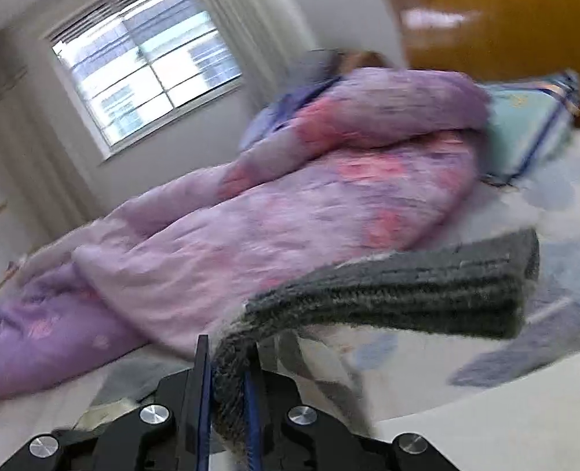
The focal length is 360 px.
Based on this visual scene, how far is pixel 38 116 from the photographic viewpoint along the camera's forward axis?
229.7 centimetres

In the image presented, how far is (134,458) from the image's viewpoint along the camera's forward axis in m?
0.059

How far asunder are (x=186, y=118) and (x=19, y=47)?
1.690m

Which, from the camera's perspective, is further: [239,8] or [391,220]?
[239,8]

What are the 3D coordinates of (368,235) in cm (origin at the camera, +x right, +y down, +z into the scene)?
(12.1, -0.1, 54.6)

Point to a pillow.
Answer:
(529, 124)

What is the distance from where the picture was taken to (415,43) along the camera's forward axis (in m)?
1.248

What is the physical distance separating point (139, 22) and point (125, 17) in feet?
0.451

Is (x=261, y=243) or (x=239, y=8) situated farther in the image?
(x=239, y=8)

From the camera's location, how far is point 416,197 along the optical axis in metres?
0.569

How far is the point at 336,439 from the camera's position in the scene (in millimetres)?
71

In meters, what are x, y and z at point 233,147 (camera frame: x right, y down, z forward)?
(-0.432, -0.710, 2.802)

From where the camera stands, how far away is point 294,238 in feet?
1.863

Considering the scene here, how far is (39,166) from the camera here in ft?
7.958

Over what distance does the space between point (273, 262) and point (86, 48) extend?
3.014 metres

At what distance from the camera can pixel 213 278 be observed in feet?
1.945

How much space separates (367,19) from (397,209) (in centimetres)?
168.4

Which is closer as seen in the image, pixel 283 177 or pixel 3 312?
pixel 283 177
